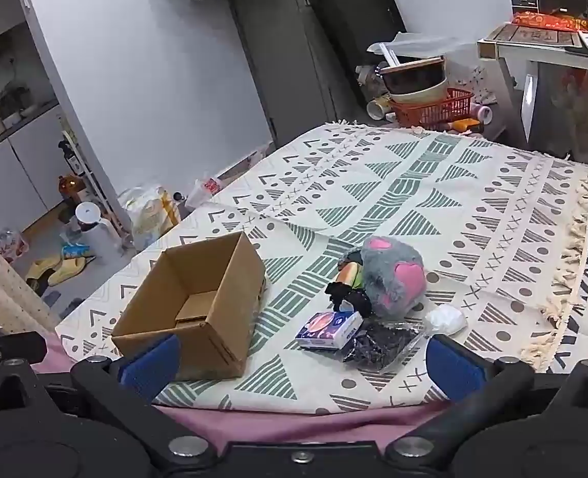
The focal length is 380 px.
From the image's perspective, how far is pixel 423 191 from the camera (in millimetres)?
662

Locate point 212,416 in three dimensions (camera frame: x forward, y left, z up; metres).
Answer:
(0.423, 0.099, -0.214)

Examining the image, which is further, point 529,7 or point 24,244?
point 24,244

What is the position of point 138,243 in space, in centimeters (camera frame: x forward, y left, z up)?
(156.8, 67.4, -1.6)

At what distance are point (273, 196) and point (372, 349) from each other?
487mm

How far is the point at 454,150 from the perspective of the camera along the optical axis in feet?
2.438

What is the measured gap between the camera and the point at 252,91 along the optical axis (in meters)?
1.939

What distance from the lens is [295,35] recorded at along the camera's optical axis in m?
1.555

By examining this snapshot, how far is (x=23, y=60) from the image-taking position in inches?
88.04

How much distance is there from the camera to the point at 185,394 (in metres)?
0.449

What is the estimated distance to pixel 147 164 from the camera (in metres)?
1.651

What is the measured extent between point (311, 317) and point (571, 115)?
89.6 centimetres

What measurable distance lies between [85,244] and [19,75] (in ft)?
5.924

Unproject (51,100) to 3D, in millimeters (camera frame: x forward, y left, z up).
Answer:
(2288, 1796, 1021)

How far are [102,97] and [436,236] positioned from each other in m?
1.481

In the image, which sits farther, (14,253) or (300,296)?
(14,253)

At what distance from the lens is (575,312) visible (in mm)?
356

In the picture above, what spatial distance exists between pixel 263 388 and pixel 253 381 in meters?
0.019

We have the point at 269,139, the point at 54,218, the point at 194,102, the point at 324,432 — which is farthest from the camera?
the point at 54,218

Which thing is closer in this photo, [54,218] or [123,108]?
[123,108]

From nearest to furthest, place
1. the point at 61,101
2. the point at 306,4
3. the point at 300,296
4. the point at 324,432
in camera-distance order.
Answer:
1. the point at 324,432
2. the point at 300,296
3. the point at 306,4
4. the point at 61,101

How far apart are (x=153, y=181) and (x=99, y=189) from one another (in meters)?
0.415

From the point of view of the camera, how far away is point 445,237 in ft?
1.804
